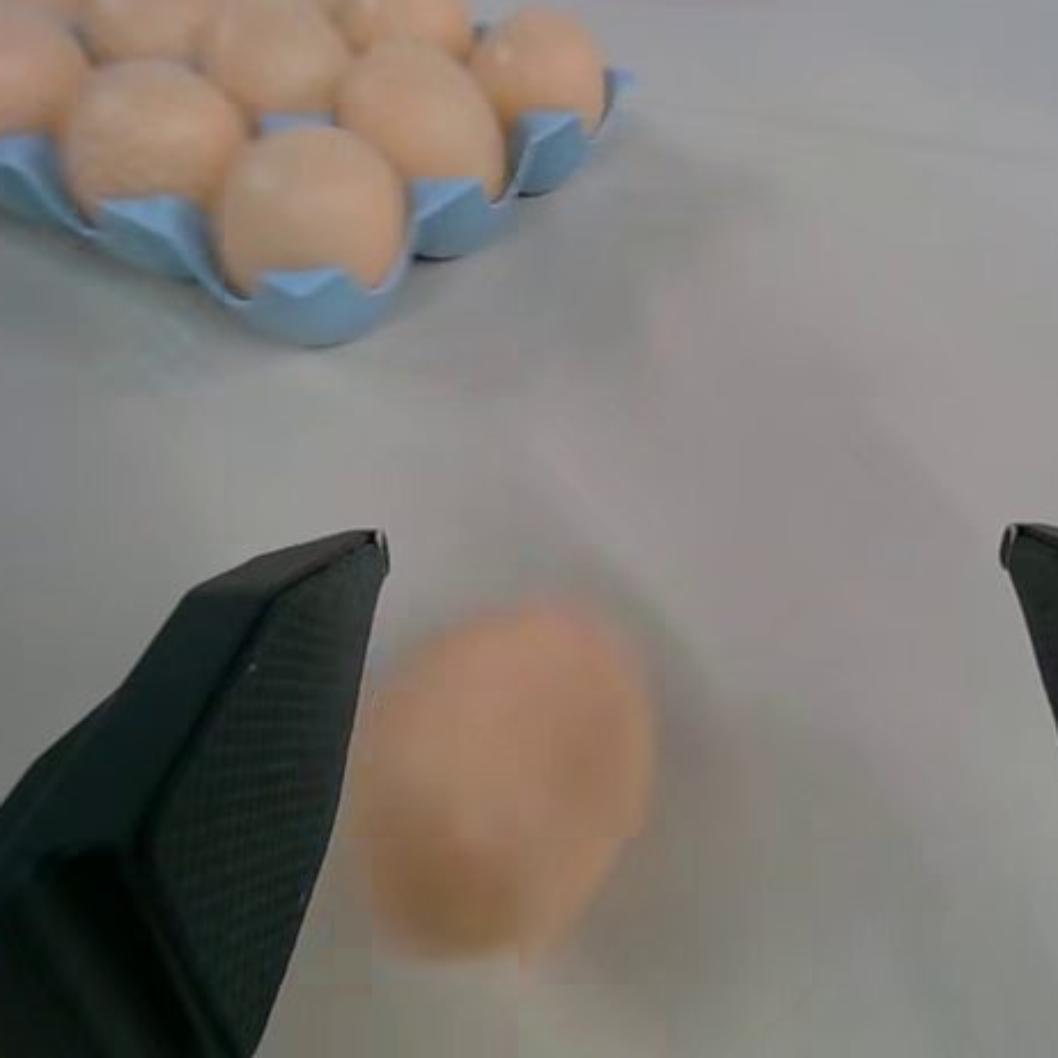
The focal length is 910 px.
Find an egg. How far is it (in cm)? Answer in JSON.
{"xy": [310, 196], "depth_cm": 20.3}
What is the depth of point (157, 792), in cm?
5.8
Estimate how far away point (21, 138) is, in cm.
22.2
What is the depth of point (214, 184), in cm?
21.4
